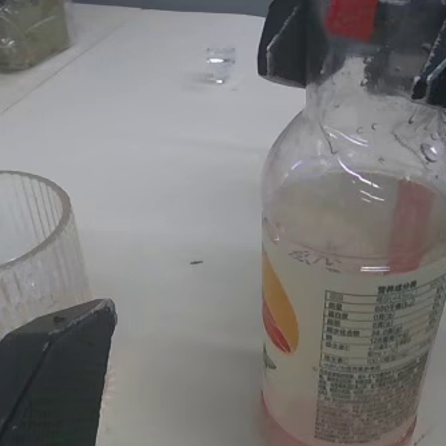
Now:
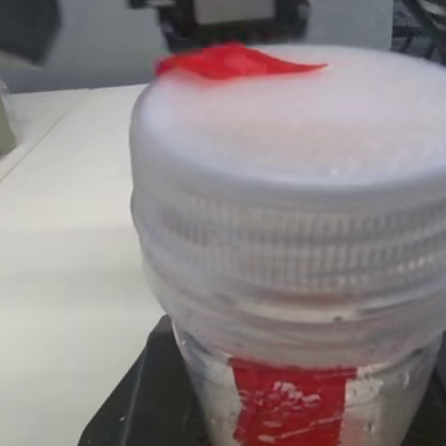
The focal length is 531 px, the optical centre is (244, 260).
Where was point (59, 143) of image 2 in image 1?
[111, 50]
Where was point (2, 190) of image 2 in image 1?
[56, 81]
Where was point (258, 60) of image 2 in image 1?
moved
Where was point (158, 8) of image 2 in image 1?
out of view
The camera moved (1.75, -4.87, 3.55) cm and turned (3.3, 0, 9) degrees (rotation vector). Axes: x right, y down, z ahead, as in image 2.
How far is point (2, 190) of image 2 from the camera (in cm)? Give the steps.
Same point in image 1: (56, 81)
Lens distortion: small
Corrected for the turn = (56, 81) rotated by (-3.3, 0, -9) degrees = (36, 145)
Disparity in y = 145 - 190 = -45 px
Pixels from centre = 145 - 260 = -115 px
Depth = (focal length · move down - pixels from centre · move ahead) / disparity = (531 · (-4.87) - (-115) · 3.55) / (-45) = (-2585.97 - (-408.25)) / (-45) = -2177.72 / (-45) = 48.4 cm
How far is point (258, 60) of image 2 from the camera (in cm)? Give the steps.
Same point in image 1: it moved, so can't triangulate
Estimated depth ≈ 6.2 cm
